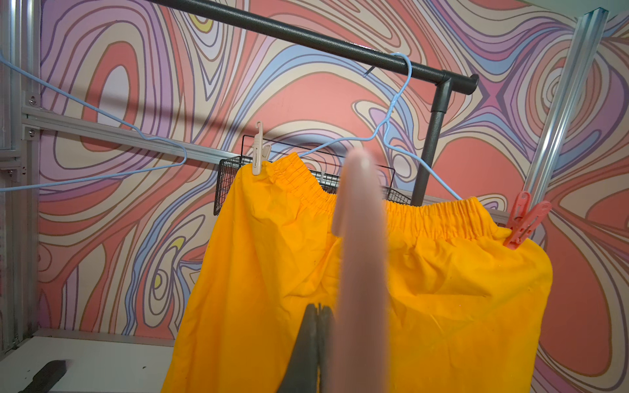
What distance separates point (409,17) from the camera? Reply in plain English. In camera coordinates, point (409,17) has a depth of 54.8 centimetres.
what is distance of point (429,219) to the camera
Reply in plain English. The photo places point (429,219) at a depth of 25.5 centimetres.
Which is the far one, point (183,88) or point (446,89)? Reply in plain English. Between point (183,88) and point (446,89), the one lying at greater depth is point (183,88).
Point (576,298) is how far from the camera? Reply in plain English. The estimated depth of point (576,298) from the camera is 49.6 centimetres.
